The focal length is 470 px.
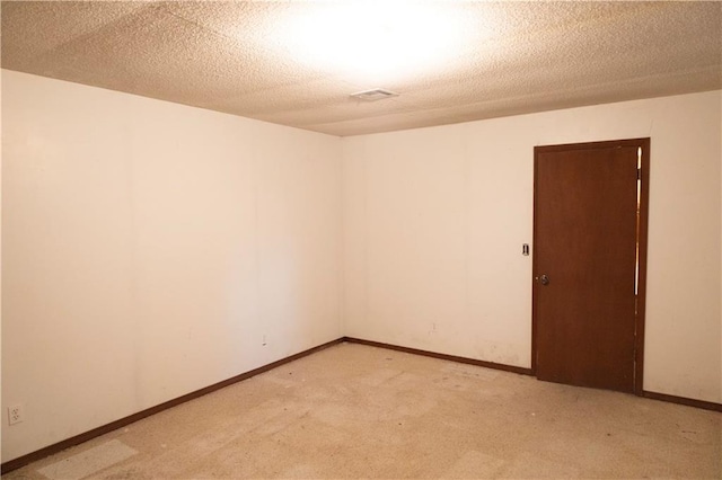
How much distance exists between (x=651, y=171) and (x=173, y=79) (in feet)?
11.9

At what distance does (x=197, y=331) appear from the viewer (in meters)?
3.96

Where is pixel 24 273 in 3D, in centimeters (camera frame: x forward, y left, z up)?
(288, 204, -20)

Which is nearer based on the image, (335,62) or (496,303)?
(335,62)

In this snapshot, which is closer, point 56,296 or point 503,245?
point 56,296

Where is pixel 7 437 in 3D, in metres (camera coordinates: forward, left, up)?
(2.83, 2.11, -1.18)

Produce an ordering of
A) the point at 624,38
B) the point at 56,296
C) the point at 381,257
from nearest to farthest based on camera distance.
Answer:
the point at 624,38 < the point at 56,296 < the point at 381,257

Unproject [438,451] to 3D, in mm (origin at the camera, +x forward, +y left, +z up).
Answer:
(3021, -493, -1349)

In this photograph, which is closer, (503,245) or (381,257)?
(503,245)

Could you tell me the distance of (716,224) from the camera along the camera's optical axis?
3.55m

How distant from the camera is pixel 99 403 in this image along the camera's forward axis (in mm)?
3277

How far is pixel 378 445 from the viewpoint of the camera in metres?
3.09

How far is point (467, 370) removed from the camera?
456cm

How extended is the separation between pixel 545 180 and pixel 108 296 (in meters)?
3.64

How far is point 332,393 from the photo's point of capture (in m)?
3.97

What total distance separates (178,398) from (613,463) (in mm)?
3123

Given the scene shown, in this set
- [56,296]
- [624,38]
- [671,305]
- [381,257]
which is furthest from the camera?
[381,257]

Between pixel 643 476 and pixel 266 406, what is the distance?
8.46ft

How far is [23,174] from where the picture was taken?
2857mm

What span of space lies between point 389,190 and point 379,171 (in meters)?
0.25

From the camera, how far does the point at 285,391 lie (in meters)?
4.04

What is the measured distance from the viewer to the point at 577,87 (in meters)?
3.33

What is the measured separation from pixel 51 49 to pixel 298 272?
3.03 meters
